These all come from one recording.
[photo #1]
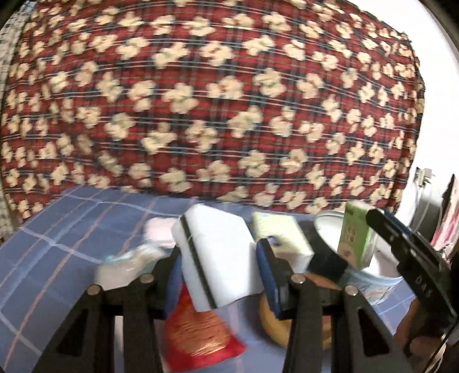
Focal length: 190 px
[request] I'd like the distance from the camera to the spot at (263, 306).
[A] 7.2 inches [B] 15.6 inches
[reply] A
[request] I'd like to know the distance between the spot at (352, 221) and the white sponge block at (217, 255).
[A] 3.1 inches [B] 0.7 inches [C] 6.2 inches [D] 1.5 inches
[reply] C
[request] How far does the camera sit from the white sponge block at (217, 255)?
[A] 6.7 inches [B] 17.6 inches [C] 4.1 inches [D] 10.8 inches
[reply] C
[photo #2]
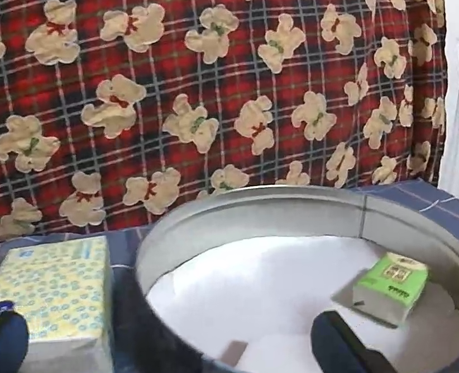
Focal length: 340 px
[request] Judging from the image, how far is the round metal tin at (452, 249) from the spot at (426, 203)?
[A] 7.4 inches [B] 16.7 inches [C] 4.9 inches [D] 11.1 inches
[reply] D
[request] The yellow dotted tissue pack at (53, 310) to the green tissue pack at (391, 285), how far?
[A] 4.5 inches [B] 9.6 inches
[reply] B
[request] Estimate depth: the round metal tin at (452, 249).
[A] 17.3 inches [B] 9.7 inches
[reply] B
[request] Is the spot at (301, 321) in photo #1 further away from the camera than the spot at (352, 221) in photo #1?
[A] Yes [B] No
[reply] B
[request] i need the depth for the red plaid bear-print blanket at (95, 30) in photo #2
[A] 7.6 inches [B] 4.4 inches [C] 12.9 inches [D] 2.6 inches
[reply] C
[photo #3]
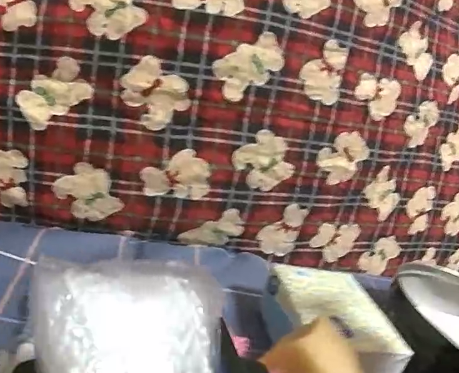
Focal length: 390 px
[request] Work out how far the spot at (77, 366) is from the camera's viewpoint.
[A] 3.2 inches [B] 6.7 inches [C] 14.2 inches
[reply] A
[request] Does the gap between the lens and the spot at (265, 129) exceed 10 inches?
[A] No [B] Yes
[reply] B
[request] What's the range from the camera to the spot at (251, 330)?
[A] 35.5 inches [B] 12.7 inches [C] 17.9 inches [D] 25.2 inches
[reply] B
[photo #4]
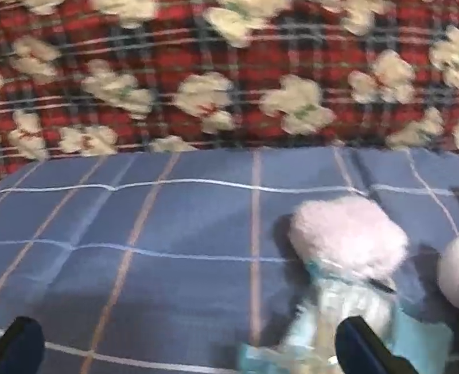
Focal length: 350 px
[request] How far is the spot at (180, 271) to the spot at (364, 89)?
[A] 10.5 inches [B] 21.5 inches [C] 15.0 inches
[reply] A
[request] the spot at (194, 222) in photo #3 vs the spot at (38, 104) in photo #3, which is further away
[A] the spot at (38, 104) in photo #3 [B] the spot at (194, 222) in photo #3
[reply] B
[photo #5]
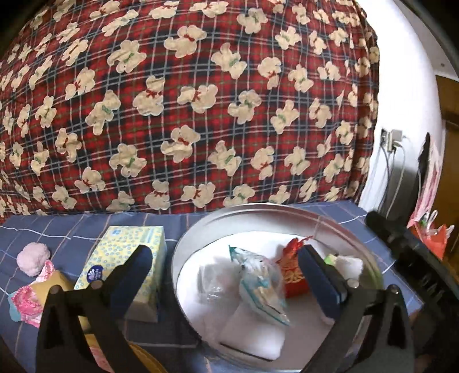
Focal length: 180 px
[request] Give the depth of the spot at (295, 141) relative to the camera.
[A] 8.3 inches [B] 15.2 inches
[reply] B
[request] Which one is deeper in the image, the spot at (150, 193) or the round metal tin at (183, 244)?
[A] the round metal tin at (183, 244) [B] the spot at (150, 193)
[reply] B
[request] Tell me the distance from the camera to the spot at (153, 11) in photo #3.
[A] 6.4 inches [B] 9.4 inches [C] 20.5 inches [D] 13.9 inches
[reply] D
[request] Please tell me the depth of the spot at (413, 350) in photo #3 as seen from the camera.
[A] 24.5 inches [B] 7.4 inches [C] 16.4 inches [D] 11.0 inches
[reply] D
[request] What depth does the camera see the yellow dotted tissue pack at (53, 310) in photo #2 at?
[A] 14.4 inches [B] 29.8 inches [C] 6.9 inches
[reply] C
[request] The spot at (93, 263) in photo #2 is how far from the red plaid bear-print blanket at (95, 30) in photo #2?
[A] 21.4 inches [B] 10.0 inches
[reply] B
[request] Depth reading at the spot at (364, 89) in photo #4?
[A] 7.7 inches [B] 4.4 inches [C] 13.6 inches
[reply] C
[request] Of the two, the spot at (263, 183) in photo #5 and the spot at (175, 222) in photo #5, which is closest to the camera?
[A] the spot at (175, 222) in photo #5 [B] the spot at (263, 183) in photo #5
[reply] A
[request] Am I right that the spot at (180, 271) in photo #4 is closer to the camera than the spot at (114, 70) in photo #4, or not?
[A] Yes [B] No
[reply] A
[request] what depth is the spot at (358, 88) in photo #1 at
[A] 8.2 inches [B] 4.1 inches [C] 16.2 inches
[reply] C
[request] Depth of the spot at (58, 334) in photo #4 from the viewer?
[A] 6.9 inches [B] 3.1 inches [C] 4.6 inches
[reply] A
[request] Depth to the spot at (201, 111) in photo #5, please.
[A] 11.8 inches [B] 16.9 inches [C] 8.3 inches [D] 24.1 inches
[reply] A
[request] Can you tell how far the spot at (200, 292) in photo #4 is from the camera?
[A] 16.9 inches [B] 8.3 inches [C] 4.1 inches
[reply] B
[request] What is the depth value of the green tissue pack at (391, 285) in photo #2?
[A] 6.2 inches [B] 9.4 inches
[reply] B
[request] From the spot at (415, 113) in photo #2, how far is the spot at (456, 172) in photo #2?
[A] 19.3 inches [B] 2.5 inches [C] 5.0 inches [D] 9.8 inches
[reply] D
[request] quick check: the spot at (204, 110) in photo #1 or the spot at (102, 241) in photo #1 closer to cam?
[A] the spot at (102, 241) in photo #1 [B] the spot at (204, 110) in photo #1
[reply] A
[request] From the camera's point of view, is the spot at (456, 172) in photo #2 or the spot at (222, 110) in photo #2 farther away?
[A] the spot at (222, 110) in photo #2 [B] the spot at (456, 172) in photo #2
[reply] B
